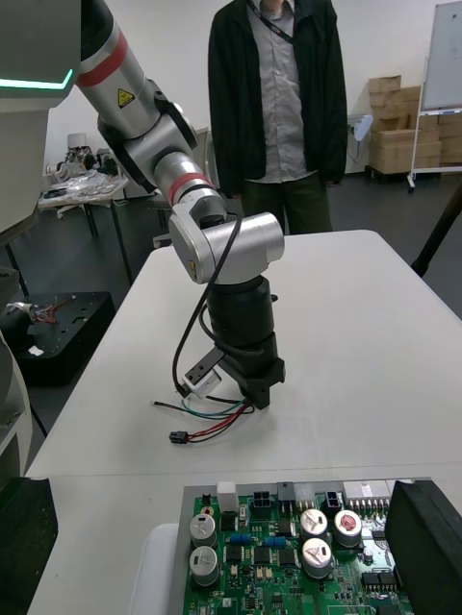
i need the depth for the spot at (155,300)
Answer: Depth: 36.2 in.
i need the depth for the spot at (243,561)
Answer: Depth: 9.7 in.
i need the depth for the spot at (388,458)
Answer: Depth: 18.3 in.
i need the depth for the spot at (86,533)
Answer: Depth: 16.4 in.
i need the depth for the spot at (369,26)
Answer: Depth: 155.2 in.
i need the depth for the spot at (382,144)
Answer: Depth: 164.5 in.
